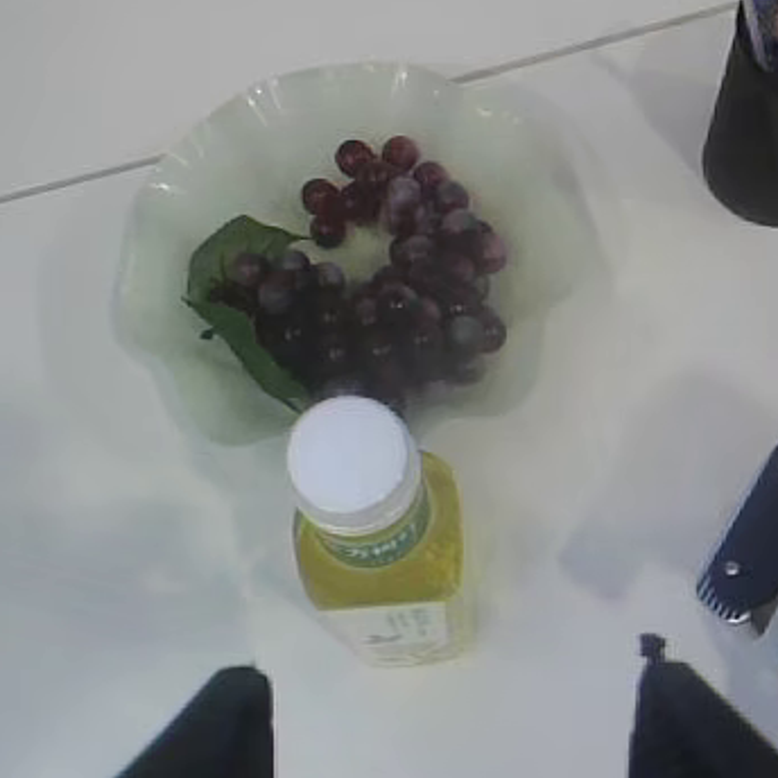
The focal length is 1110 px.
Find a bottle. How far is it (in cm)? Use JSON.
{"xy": [378, 512], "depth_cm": 33.2}
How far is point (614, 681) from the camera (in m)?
0.501
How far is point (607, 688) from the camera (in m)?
0.500
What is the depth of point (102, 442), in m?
0.567
